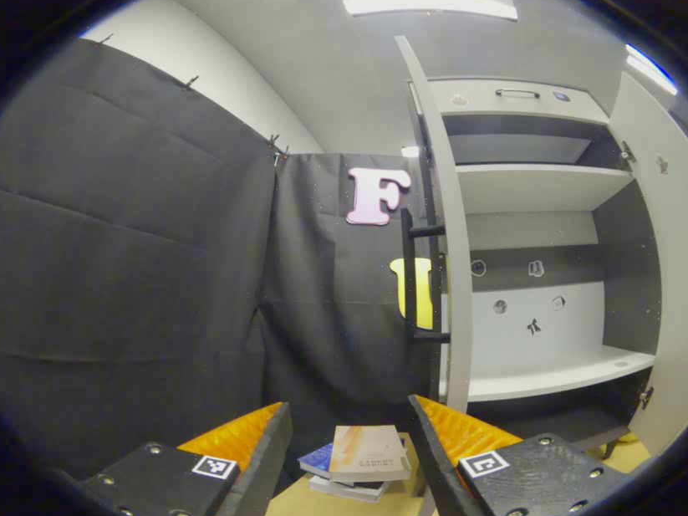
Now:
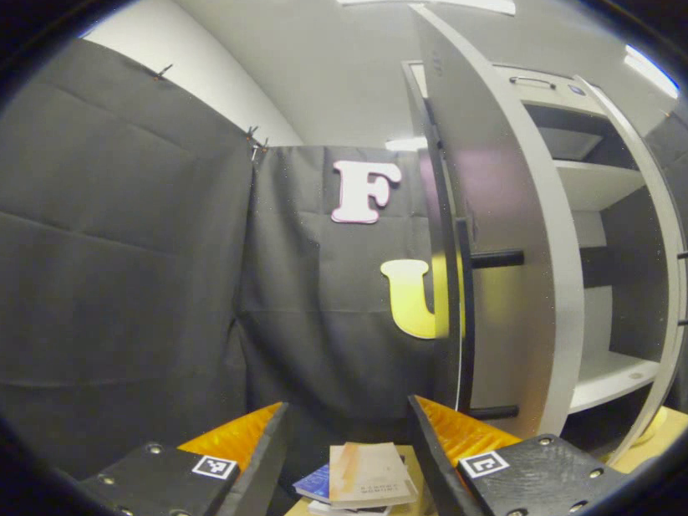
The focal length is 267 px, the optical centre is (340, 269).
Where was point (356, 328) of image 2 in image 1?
[366, 318]
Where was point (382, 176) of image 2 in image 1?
[393, 181]
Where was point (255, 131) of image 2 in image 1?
[276, 139]
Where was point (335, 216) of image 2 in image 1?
[350, 218]
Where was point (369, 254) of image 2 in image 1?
[380, 253]
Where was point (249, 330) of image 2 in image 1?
[269, 318]
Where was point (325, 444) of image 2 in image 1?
[331, 424]
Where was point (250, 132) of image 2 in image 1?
[272, 140]
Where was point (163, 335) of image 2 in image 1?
[192, 318]
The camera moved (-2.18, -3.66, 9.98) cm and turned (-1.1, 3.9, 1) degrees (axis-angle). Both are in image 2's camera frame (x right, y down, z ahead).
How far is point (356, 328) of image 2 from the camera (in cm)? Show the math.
Match in image 1: (366, 318)
Lens distortion: too large to triangulate
Depth ≈ 84.9 cm
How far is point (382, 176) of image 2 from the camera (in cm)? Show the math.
Match in image 1: (393, 181)
Lens distortion: too large to triangulate
Depth ≈ 106.0 cm
